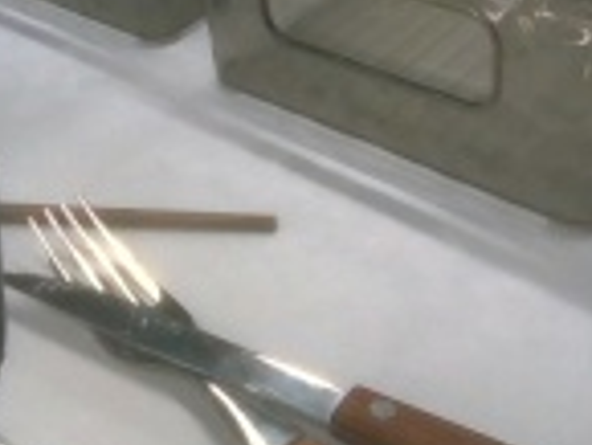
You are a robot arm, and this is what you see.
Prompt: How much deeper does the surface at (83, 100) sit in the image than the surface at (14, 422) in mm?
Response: 105

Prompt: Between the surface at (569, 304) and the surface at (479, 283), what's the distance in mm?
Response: 23

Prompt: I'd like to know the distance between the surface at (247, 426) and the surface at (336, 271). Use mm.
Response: 58

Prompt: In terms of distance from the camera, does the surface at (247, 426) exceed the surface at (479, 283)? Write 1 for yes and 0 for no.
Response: 0

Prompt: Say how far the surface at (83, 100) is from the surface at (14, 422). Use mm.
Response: 144

